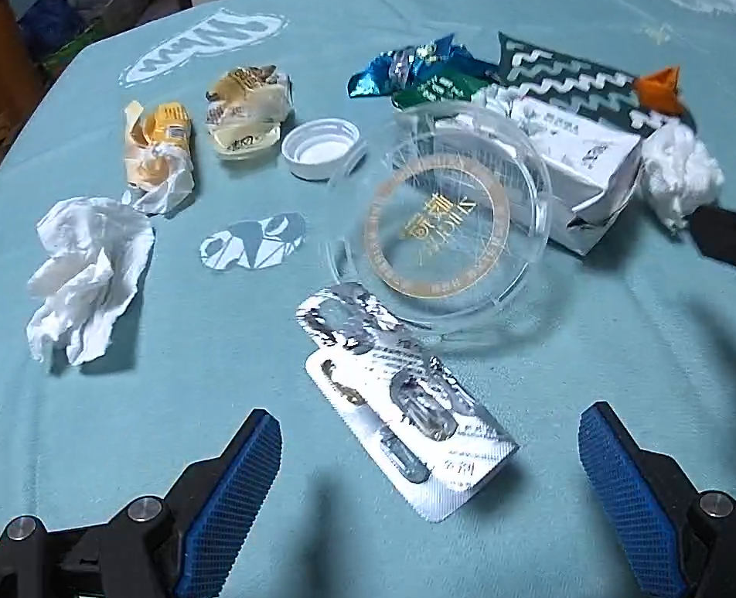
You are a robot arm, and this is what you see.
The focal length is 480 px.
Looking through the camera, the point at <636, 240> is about 0.185 m away.
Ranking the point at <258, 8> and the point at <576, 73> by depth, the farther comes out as the point at <258, 8>.
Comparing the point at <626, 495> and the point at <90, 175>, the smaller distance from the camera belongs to the point at <626, 495>.
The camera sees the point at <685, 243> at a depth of 0.180 m.
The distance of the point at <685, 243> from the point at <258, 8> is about 0.459 m.
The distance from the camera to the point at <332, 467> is 0.146 m.
